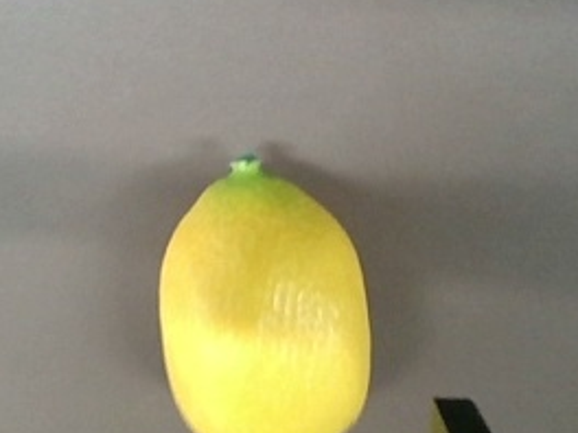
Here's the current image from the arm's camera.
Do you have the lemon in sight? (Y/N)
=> Y.
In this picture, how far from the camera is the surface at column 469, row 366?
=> It's 0.30 m away.
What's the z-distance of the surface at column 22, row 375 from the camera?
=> It's 0.30 m away.
